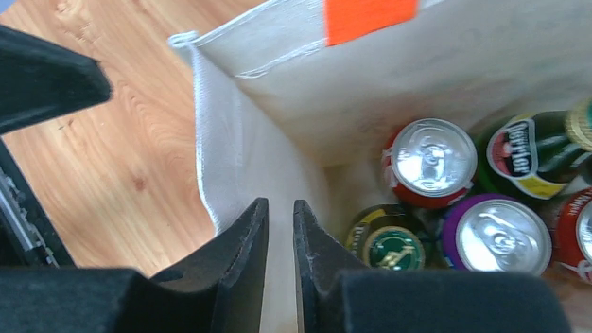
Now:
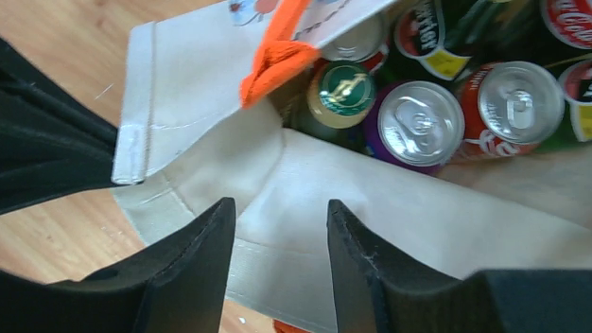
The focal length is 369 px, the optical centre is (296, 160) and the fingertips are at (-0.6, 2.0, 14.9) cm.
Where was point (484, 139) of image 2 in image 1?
[583, 269]
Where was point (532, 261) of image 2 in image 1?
out of view
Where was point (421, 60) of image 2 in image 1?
[513, 179]
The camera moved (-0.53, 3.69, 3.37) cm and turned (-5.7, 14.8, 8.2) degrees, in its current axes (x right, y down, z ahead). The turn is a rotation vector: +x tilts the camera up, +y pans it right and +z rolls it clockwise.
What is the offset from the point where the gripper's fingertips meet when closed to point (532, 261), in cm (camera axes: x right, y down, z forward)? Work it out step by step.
Same point in image 1: out of view, so can't triangulate
Depth: about 19.0 cm
Right of the camera: about 12.4 cm
Down from the camera: about 5.3 cm
From the fingertips = (right, down, depth) - fingertips = (12.4, 5.3, 19.0) - (-0.6, 2.0, 14.9) = (13.0, 3.3, 4.1) cm
Is that point where the fingertips would close? no
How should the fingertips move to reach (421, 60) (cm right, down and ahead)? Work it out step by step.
Same point in image 1: (513, 179)
Lens distortion: small
Corrected for the turn = (513, 179) rotated by (5.7, -14.8, -8.2) degrees = (398, 121)
Disparity in y = 121 - 60 = 61 px
Pixels from centre = 121 - 160 = -39 px
Depth = (focal length * move down - pixels from centre * move ahead) / disparity = (369 * 3.69 - (-39) * 3.37) / 61 = (1361.61 - (-131.43)) / 61 = 1493.04 / 61 = 24.5 cm
Right of the camera = (x - centre x) * depth / focal length = (421 - 296) * 24.5 / 369 = 8.3 cm
Down from the camera = (y - centre y) * depth / focal length = (60 - 160) * 24.5 / 369 = -6.6 cm
From the fingertips = (right, down, depth) - fingertips = (8.3, -6.6, 24.5) - (-0.6, 2.0, 14.9) = (8.9, -8.6, 9.6) cm
Is that point where the fingertips would close? no
